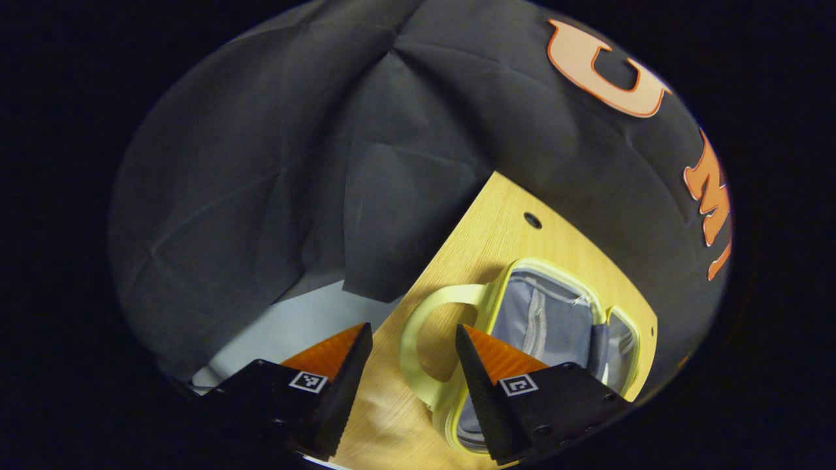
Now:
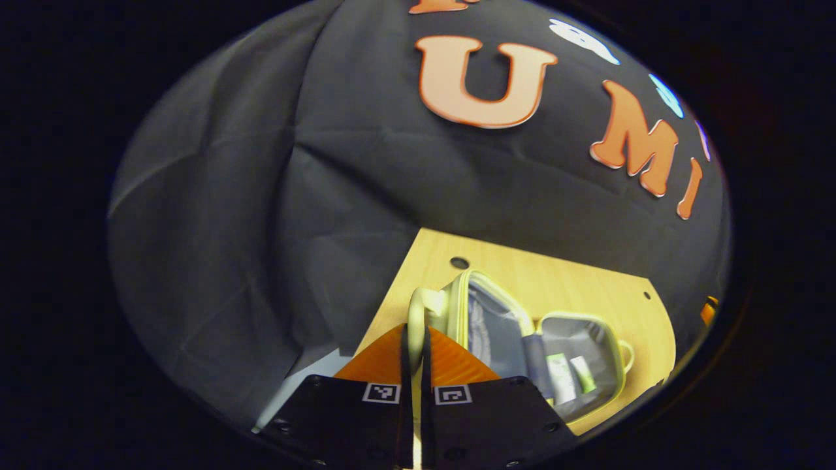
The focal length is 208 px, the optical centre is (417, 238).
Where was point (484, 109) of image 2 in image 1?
[609, 90]
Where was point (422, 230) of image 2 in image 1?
[495, 173]
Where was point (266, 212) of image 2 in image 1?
[332, 101]
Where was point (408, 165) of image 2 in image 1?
[516, 102]
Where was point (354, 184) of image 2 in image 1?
[447, 101]
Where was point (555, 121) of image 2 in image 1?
[660, 130]
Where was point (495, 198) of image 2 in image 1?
[588, 171]
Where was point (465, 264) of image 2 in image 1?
[537, 224]
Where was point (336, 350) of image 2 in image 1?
[340, 281]
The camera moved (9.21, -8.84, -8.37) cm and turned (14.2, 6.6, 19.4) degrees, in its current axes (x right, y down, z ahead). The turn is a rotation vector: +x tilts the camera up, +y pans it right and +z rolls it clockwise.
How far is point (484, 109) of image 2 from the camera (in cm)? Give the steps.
In image 1: (609, 90)
Lens distortion: too large to triangulate
Depth ≈ 38.2 cm
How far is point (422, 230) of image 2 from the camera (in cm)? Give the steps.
In image 1: (495, 173)
Lens distortion: too large to triangulate
Depth ≈ 69.8 cm
